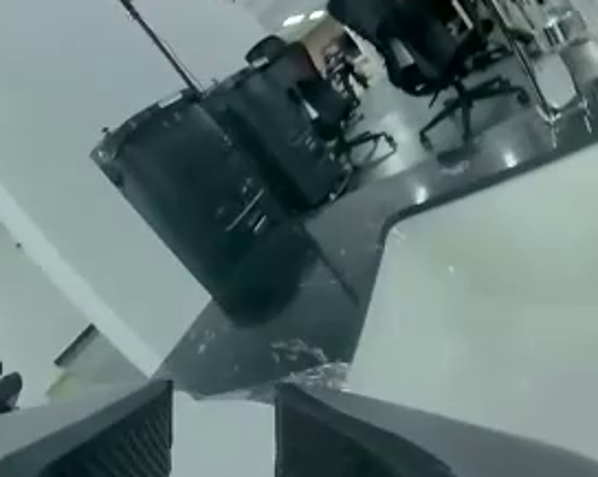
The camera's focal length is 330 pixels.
So which is further, the spot at pixel <216, 139> or the spot at pixel <262, 86>? Answer in JSON.

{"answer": "spot at pixel <262, 86>"}

Give the depth of the spot at pixel <355, 295> relative to the camera. Give it in m. Answer in JSON.

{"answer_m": 0.31}

I'm checking: the spot at pixel <504, 111> further than 3 meters from the camera? Answer in JSON.

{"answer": false}

Of the spot at pixel <385, 249> and the spot at pixel <207, 238>, which one is farther from the camera? Answer in JSON.

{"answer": "spot at pixel <207, 238>"}

Work out how far the spot at pixel <240, 183> is from the camera's viewpoint. Give it in m. Answer in JSON.

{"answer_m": 1.29}

